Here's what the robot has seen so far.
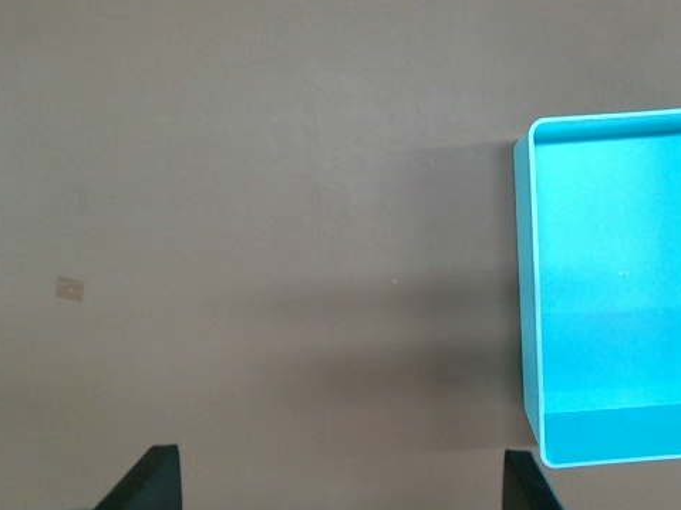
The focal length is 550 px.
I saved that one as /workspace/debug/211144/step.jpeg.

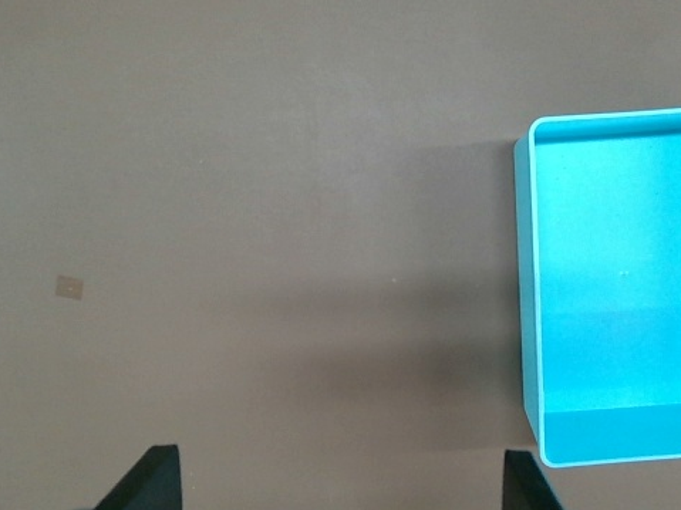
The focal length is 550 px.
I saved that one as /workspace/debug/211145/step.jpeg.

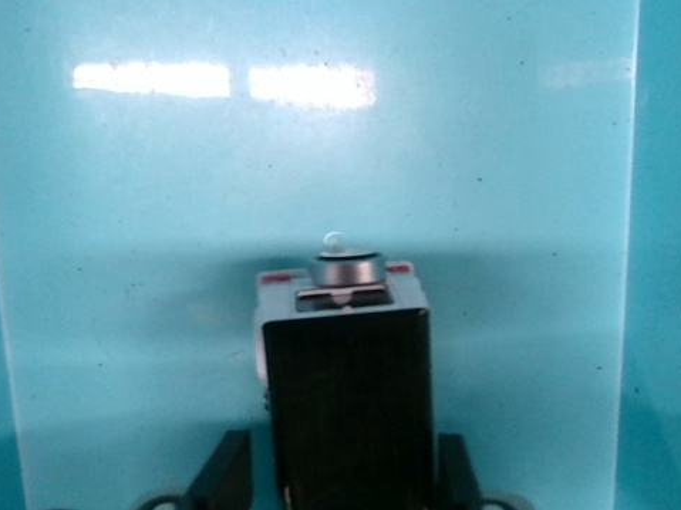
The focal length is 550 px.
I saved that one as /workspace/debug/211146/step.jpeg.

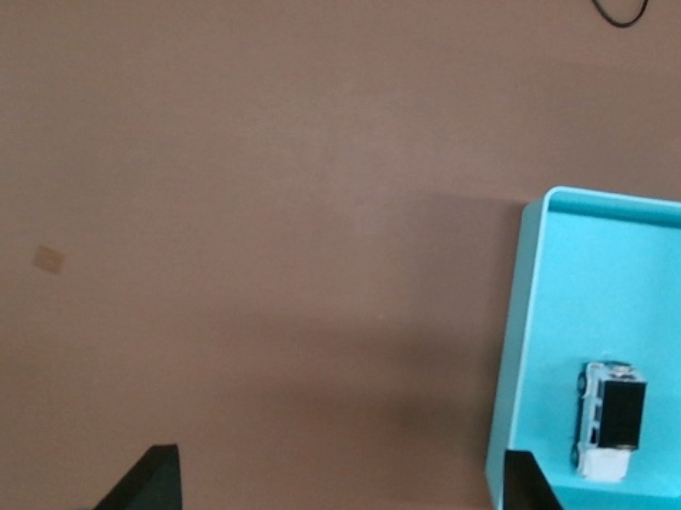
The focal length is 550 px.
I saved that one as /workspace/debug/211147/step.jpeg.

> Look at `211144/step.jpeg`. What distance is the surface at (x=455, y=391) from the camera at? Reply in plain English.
Around 59.1 cm.
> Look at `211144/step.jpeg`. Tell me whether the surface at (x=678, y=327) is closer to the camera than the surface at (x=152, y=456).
No.
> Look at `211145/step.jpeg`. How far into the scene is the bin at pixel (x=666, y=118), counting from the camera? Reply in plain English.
Roughly 46.6 cm.
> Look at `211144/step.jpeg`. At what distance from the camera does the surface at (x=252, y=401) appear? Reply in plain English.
I'd estimate 61.3 cm.
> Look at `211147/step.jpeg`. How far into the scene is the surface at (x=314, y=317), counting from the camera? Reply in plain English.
I'd estimate 58.0 cm.
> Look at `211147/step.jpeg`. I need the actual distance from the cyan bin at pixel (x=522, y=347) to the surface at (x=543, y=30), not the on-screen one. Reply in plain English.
~32.5 cm
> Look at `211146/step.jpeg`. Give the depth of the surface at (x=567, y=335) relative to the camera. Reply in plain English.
19.4 cm, roughly.
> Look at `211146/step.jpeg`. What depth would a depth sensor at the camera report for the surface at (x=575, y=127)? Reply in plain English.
Looks like 18.5 cm.
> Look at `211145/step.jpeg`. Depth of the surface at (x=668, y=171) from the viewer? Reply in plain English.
About 54.5 cm.
